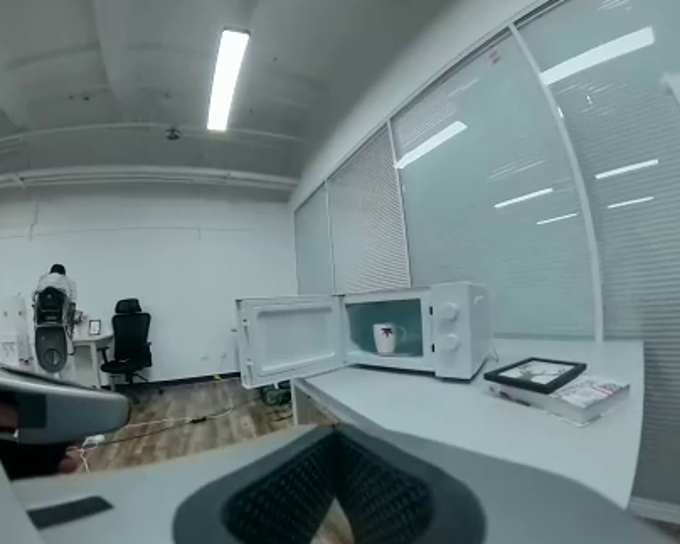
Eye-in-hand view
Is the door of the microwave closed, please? No, it's open.
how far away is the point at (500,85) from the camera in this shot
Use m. 1.10 meters
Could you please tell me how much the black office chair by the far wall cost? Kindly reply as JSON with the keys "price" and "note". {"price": null, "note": "The price of the chair can't be told from the photo."}
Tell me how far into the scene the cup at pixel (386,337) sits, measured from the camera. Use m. 0.79 meters
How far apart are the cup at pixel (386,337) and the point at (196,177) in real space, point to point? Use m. 3.25 meters
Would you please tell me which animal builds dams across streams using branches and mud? The beaver.
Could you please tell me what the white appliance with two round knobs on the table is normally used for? Heating food and drinks.
